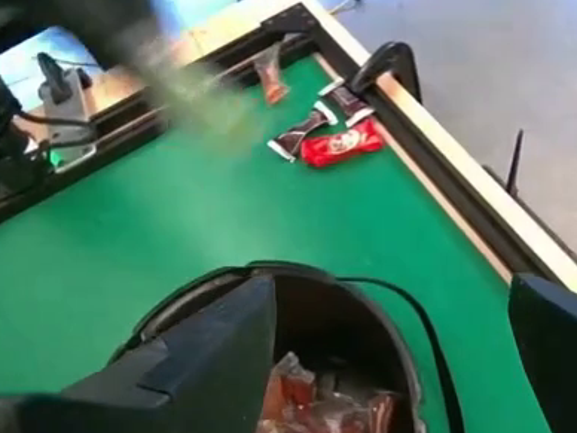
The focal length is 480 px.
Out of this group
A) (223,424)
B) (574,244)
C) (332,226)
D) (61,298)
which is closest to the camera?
(223,424)

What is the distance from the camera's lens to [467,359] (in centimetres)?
34.0

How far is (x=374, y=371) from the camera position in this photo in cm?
33.0

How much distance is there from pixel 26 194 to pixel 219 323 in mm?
577

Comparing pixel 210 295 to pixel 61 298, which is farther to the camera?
pixel 61 298

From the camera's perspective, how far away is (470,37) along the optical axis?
5.705ft

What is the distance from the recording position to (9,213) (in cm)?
58.9

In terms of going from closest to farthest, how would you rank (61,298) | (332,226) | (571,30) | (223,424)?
(223,424), (332,226), (61,298), (571,30)

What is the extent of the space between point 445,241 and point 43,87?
0.56 meters

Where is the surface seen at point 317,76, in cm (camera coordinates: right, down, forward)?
(3.5, -16.2, 56.0)

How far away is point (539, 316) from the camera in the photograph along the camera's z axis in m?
0.09

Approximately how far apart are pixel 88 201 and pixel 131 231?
0.08 metres

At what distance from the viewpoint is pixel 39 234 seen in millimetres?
561

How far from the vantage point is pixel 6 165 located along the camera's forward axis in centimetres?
54.9

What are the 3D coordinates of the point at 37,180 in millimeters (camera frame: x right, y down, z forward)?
(-277, -40, 581)

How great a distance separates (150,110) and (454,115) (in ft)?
4.00

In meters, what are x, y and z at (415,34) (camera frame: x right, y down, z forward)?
(0.500, -0.711, 1.837)

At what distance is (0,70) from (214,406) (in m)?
0.85

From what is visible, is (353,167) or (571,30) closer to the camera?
(353,167)

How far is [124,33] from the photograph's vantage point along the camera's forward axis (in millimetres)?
199

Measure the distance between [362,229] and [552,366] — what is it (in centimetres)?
34.8

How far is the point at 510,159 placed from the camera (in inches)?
55.26
